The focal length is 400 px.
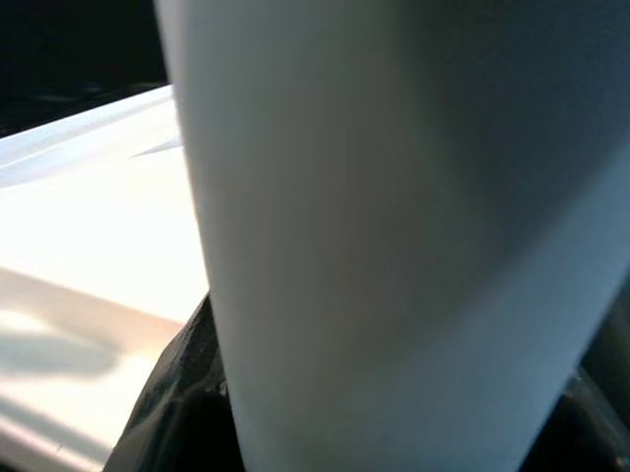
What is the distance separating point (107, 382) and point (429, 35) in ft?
0.672

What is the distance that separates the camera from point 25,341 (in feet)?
0.671

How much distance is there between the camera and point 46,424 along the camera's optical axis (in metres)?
0.170

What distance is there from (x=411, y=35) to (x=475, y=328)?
1.56 inches

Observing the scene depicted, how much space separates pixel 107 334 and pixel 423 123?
0.692 ft

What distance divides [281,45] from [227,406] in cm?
5.1

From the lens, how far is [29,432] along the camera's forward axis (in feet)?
0.549

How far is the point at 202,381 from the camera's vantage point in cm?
6.0

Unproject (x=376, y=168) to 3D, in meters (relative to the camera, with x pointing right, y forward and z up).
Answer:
(0.007, 0.048, 0.007)

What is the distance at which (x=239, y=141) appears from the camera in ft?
0.159

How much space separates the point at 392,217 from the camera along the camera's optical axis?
50 millimetres

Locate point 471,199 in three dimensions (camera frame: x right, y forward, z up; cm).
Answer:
(1.9, 4.9, 0.4)

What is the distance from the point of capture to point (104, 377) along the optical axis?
0.620 ft

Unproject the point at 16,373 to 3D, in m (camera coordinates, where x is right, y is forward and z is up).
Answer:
(-0.146, 0.191, -0.070)

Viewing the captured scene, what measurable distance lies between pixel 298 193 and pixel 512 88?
2.8 cm

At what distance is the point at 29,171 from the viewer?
1.052 feet

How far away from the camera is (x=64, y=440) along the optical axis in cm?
16.4
